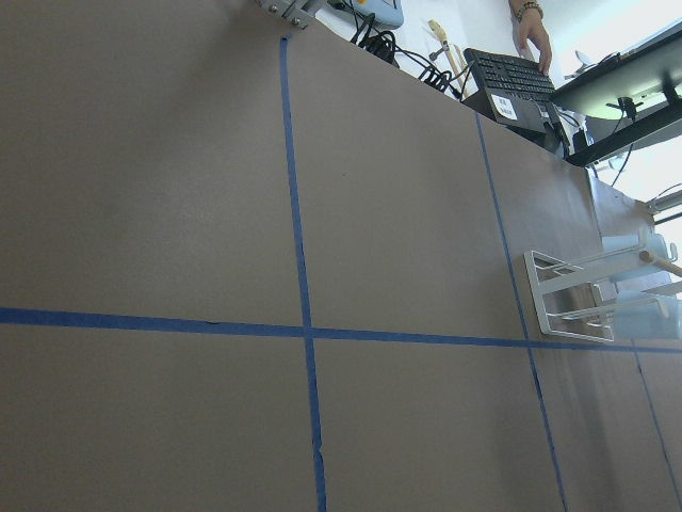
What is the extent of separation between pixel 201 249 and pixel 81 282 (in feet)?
0.323

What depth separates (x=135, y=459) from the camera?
33.1cm

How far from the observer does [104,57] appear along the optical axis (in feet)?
1.360

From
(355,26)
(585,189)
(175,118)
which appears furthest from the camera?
(585,189)

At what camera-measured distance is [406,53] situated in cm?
93.8

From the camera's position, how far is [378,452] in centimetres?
46.8

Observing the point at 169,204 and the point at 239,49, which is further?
the point at 239,49

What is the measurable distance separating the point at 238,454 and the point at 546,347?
528 mm

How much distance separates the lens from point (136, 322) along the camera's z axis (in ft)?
1.185

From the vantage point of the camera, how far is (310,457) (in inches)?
16.47

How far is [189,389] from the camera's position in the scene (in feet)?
1.214

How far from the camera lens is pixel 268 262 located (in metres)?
0.455

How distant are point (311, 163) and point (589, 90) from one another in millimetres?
769

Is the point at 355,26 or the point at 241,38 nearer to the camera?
the point at 241,38

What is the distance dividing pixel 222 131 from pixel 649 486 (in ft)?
2.850

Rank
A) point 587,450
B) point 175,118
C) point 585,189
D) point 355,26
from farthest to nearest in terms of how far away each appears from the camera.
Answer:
1. point 585,189
2. point 355,26
3. point 587,450
4. point 175,118

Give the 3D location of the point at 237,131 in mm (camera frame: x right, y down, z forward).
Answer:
(-102, -124, 482)

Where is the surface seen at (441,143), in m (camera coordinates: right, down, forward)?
(0.148, -0.171, 0.733)

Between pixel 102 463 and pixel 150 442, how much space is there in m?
0.032

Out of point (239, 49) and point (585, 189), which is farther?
point (585, 189)

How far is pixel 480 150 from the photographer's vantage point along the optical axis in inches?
31.82

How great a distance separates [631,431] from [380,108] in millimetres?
685

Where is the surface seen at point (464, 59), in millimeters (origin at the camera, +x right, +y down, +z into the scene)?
(278, -453, 1125)
